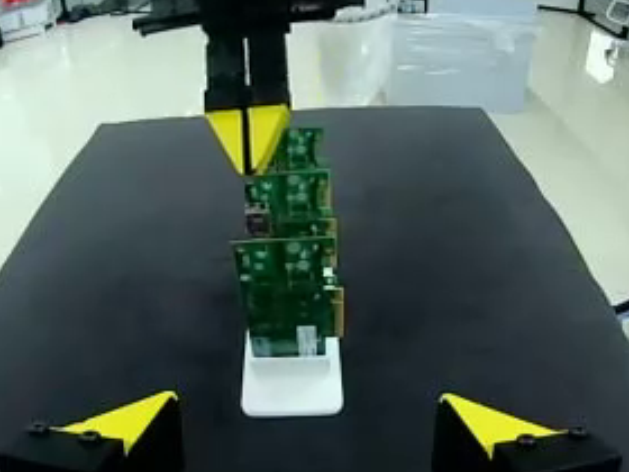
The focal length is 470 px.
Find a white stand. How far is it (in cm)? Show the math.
Pixel: (279, 385)
Edge pixels: (244, 377), (340, 379)
Apparent size = √((340 − 244)² + (379 − 377)²) = 96 px
Actual size ≈ 7.9 cm
Distance from the camera = focal length × actual size / apparent size = 470 × 7.9 / 96 = 38.7 cm
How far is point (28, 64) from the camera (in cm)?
385.4
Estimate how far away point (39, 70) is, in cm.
364.8
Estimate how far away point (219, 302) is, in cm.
45.0
